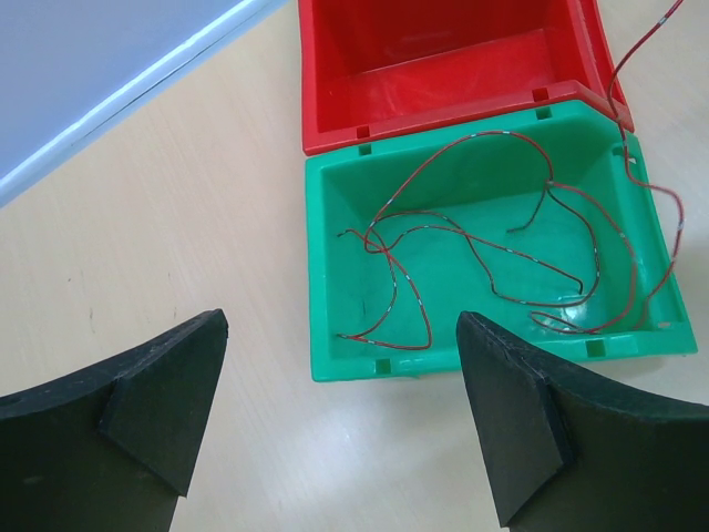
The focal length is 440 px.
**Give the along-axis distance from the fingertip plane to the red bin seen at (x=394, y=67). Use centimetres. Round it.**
24 cm

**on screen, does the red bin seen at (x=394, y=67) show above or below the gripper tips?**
above

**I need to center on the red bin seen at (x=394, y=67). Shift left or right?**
right

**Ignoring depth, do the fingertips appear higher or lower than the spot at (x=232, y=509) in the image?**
higher

